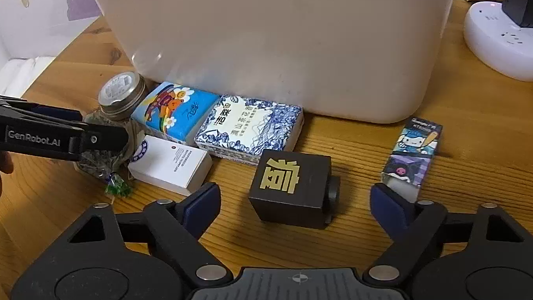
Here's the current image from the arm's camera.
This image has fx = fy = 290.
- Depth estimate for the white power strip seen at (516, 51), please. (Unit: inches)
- 8.2 in
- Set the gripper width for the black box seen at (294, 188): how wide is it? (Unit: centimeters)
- 4.6 cm
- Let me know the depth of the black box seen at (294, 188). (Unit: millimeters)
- 145 mm
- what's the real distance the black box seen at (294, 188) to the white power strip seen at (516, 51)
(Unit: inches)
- 9.0 in
